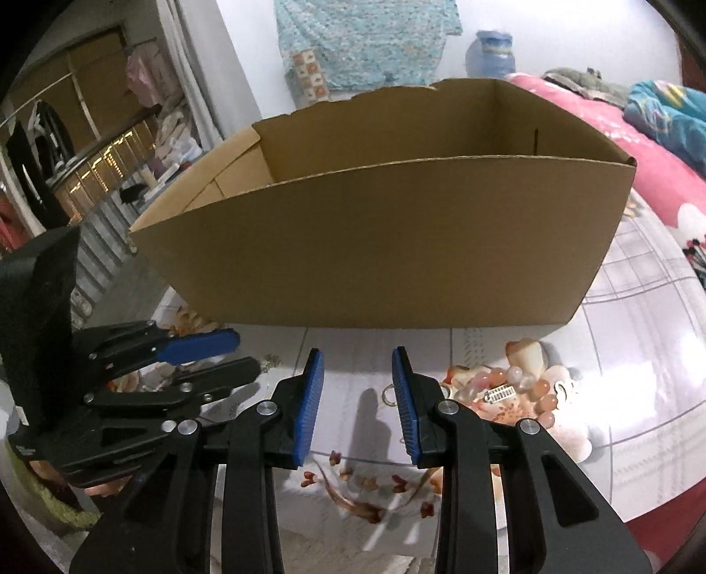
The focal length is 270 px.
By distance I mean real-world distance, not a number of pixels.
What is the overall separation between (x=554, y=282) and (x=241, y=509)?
168 mm

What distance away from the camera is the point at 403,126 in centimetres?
25.9

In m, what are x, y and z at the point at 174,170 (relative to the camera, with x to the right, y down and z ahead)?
(-1.057, -0.676, 1.167)

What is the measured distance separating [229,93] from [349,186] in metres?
1.886

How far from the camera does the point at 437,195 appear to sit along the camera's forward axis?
97mm

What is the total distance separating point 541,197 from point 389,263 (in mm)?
79

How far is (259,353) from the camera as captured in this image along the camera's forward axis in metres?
0.206

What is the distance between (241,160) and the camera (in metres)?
0.267

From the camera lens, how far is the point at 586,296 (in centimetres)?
15.6

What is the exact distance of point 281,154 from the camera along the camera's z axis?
0.298 m

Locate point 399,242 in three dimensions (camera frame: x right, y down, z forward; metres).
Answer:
(0.017, -0.021, 0.121)

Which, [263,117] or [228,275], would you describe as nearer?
[228,275]

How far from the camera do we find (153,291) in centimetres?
128.6

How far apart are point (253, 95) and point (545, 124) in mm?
1807

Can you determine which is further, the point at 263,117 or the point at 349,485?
the point at 263,117

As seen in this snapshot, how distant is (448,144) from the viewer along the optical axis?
0.265 m

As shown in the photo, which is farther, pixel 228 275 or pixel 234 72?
pixel 234 72
